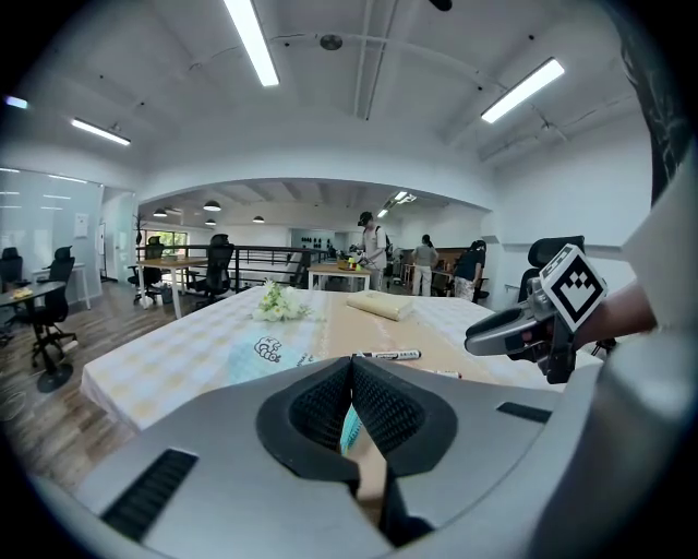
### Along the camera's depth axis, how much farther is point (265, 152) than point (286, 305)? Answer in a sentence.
How much farther point (265, 152) is than point (286, 305) from the camera: 2.02 metres.

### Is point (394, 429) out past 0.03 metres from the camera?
yes

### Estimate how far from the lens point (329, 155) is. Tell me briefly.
From the lens, point (329, 155) is about 2.58 metres away.

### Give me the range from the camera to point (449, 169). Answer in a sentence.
The estimated depth of point (449, 169) from the camera is 2.70 metres.

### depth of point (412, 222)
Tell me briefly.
Point (412, 222) appears at a camera distance of 5.32 metres.

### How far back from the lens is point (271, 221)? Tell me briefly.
Point (271, 221) lies at roughly 4.91 metres from the camera.

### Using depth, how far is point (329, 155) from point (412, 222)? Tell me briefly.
Point (329, 155) and point (412, 222) are 3.77 metres apart.

